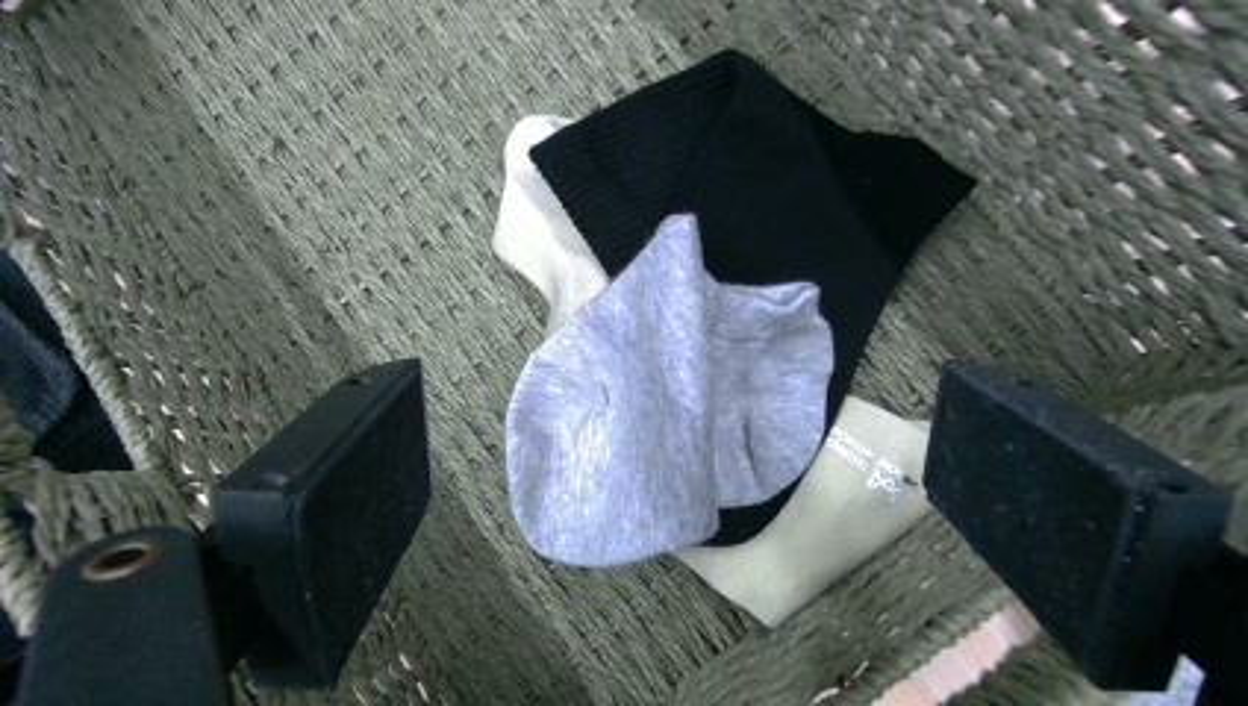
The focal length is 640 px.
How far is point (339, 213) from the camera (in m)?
0.25
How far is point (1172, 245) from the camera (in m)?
0.16
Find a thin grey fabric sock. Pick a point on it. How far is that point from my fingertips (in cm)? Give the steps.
Where the fingertips would meet: at (673, 389), depth ~ 11.2 cm
Thin grey fabric sock: at (663, 413), depth ~ 15.8 cm
Ahead = object depth - fingertip depth = 15.8 - 11.2 = 4.6 cm
Right of the fingertips ~ 0.1 cm
Down from the fingertips ~ 0.9 cm
Straight-line distance = sqrt(ahead**2 + right**2 + down**2) = sqrt(4.6**2 + 0.1**2 + 0.9**2) = 4.7 cm
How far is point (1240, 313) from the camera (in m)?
0.16
